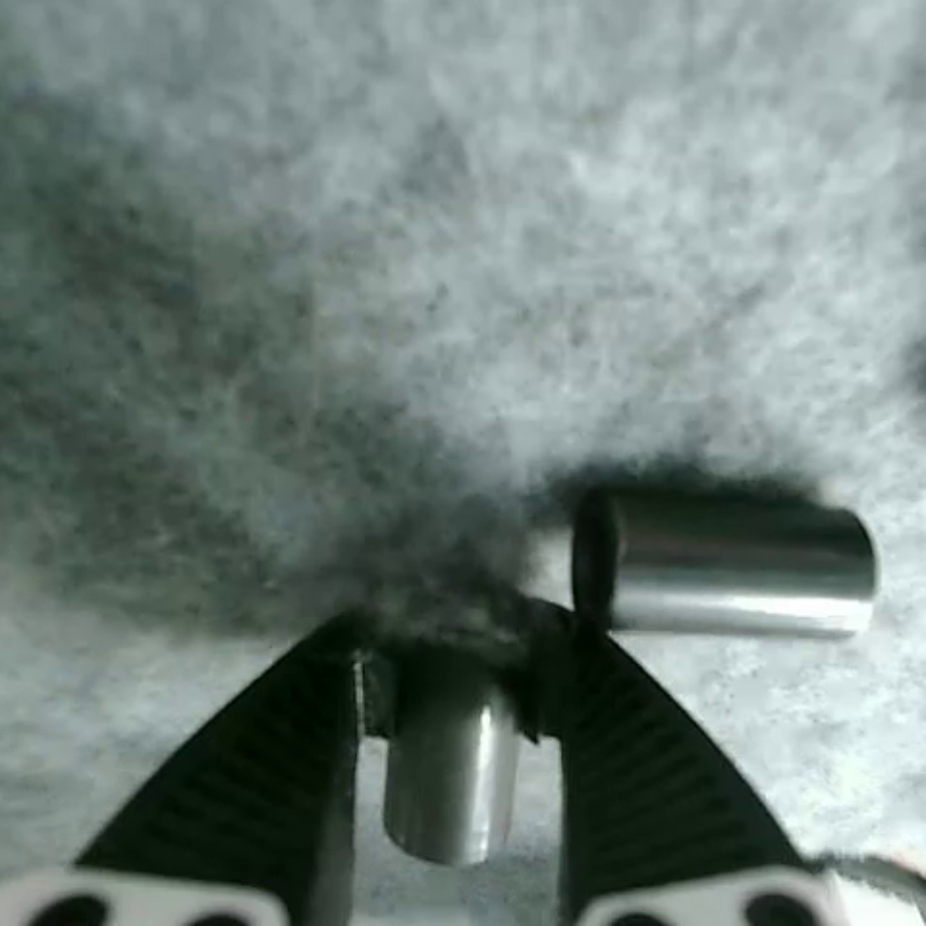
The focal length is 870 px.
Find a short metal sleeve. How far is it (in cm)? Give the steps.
Location: (444, 774)
Edge pixels: (386, 751), (516, 766)
Apparent size = √((516 - 386)² + (766 - 751)²) = 131 px
True size ≈ 1.7 cm
Distance = focal length × true size / apparent size = 870 × 1.7 / 131 = 11.3 cm
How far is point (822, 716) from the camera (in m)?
0.155
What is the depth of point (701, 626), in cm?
10.8
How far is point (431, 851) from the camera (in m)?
0.113
